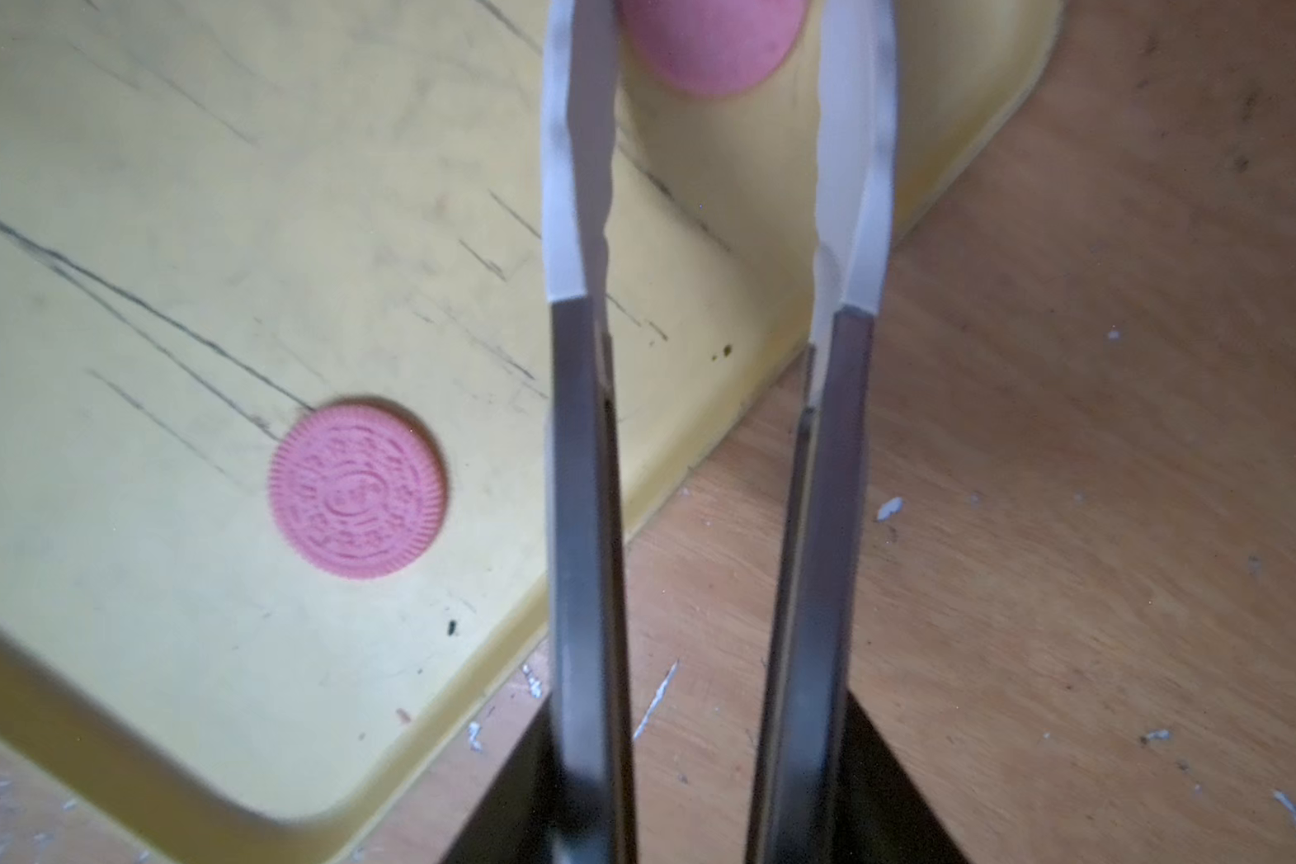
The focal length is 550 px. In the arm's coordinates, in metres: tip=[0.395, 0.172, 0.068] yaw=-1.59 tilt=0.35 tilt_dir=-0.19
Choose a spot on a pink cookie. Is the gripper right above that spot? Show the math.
Pink cookie: at (357, 491)
Going straight down, the gripper lands at: (674, 567)
Offset right in the picture ≈ -0.080 m
Offset up in the picture ≈ 0.022 m
Picture right, in the arm's axes = (cos(yaw), sin(yaw)) = (cos(-1.59), sin(-1.59)) = (-0.019, -1.000)
Picture up, in the arm's axes = (-sin(yaw), cos(yaw)) = (1.000, -0.019)
Move = offset right × picture right + offset up × picture up = -0.080 × (-0.019, -1.000) + 0.022 × (1.000, -0.019) = (0.024, 0.080) m
Target = tip + move = (0.395, 0.172) + (0.024, 0.080) = (0.419, 0.252) m
Distance to move = √(0.024² + 0.080²) = 0.084 m
Lined up (within 0.02 m)? 0.084 ≥ 0.02, so no
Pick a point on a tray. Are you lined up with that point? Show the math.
Tray: at (139, 159)
Going straight down, the gripper lands at: (674, 567)
Offset right in the picture ≈ -0.125 m
Offset up in the picture ≈ 0.097 m
Picture right, in the arm's axes = (cos(yaw), sin(yaw)) = (cos(-1.59), sin(-1.59)) = (-0.019, -1.000)
Picture up, in the arm's axes = (-sin(yaw), cos(yaw)) = (1.000, -0.019)
Move = offset right × picture right + offset up × picture up = -0.125 × (-0.019, -1.000) + 0.097 × (1.000, -0.019) = (0.099, 0.123) m
Target = tip + move = (0.395, 0.172) + (0.099, 0.123) = (0.494, 0.295) m
Distance to move = √(0.099² + 0.123²) = 0.158 m
Lined up (within 0.02 m)? 0.158 ≥ 0.02, so no
